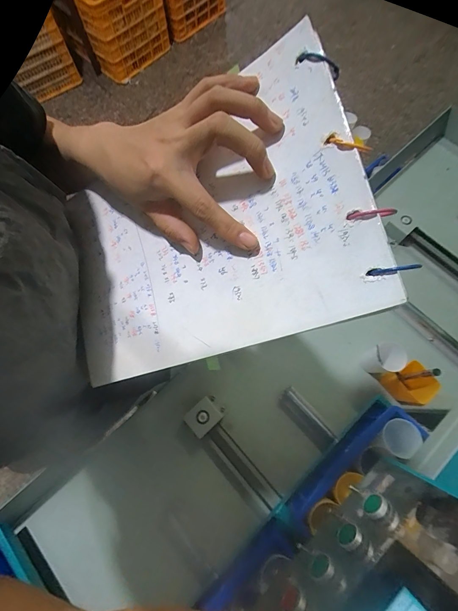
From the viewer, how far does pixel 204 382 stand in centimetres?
71.8

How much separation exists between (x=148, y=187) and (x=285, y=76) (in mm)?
124

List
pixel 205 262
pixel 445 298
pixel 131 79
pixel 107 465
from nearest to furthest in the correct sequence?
pixel 205 262
pixel 107 465
pixel 445 298
pixel 131 79

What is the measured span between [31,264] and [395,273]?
0.248 m

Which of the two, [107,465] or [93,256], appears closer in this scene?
[93,256]

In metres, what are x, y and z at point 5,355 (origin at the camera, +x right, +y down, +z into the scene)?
(-0.154, 0.034, 0.207)

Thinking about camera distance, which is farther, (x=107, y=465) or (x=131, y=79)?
(x=131, y=79)

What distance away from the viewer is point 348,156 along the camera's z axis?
0.187 metres

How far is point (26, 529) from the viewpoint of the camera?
0.628 m

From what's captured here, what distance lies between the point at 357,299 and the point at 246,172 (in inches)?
4.81

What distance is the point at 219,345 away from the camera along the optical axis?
237 millimetres

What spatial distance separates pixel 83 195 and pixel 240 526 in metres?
0.656

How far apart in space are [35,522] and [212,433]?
0.409 metres

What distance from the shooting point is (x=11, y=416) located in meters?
0.216

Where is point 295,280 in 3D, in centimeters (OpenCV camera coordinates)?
(4.6, -1.7, 20.7)

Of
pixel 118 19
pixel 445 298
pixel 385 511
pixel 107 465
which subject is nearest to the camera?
pixel 385 511

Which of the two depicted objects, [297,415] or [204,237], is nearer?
[204,237]

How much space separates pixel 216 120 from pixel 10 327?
19.7 centimetres

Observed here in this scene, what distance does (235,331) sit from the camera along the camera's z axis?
22.9 cm

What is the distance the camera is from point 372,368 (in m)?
0.705

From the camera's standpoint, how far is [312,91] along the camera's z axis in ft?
0.639

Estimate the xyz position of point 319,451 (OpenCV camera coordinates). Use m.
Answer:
(0.196, 0.313, 0.650)

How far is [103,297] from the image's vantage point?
306 mm
